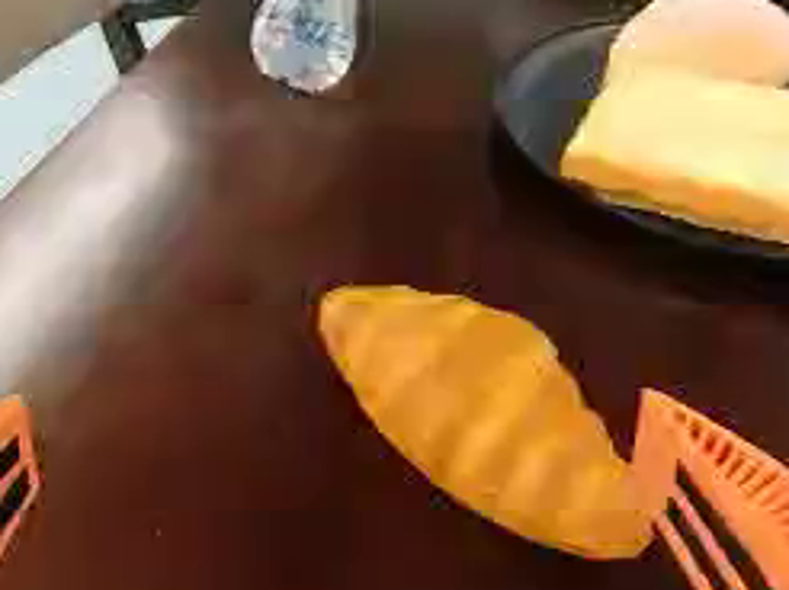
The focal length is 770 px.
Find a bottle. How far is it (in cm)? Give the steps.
Position in the image: (306, 27)
Edges: (261, 8), (357, 8)
Apparent span = 357 − 261 = 96 px
Real span ≈ 6.2 cm
Distance from the camera = focal length × real span / apparent span = 770 × 6.2 / 96 = 49.7 cm
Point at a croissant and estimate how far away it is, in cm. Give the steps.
Position in the image: (463, 379)
Edges: (358, 288), (641, 550)
Apparent span = √((641 − 358)² + (550 − 288)²) = 386 px
Real span ≈ 13.0 cm
Distance from the camera = focal length × real span / apparent span = 770 × 13.0 / 386 = 25.9 cm
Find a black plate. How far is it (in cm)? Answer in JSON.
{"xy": [546, 88], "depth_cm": 47.1}
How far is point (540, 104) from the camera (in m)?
0.456
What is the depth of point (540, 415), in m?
0.246
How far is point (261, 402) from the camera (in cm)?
29.7
